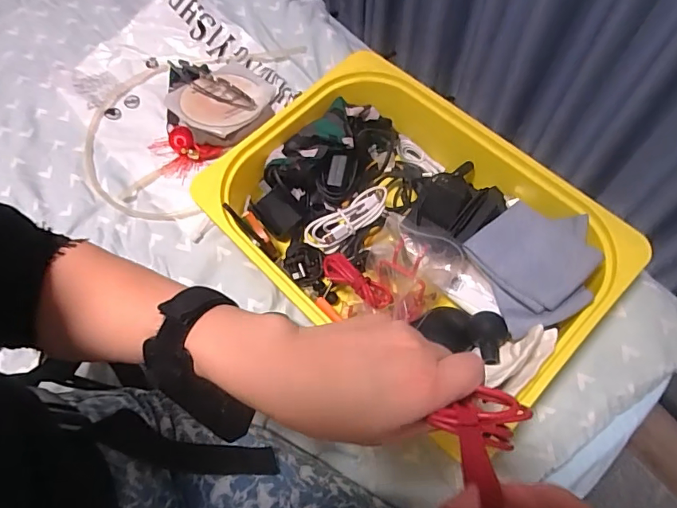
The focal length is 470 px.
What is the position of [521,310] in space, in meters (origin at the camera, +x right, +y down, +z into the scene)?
(0.188, 0.058, 0.485)

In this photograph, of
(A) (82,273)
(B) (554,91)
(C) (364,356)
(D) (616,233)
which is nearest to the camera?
(C) (364,356)

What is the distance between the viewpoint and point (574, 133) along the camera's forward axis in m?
1.138

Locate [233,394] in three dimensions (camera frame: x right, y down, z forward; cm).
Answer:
(-5.8, 7.7, 25.9)

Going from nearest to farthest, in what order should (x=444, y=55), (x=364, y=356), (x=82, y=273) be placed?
(x=364, y=356) < (x=82, y=273) < (x=444, y=55)

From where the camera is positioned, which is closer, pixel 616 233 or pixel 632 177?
pixel 616 233

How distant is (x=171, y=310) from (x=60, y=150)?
529 mm

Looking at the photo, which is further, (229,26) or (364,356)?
(229,26)

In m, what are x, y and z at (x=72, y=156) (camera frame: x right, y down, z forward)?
(-0.374, -0.137, 0.664)

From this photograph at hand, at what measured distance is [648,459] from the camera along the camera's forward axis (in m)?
1.066

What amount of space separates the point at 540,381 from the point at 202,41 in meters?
0.683

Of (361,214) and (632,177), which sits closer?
(361,214)

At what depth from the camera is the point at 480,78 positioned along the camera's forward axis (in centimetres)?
140.7

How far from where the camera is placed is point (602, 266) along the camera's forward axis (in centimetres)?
46.7

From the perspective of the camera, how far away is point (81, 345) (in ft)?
1.007

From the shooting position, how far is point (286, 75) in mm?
713

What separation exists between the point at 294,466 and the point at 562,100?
1.084 metres

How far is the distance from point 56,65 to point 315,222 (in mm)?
537

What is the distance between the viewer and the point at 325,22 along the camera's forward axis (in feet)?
2.355

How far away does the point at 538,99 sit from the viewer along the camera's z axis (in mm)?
1239

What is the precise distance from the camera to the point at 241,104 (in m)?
0.673

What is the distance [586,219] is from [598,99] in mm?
708

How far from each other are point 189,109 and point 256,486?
49.5cm
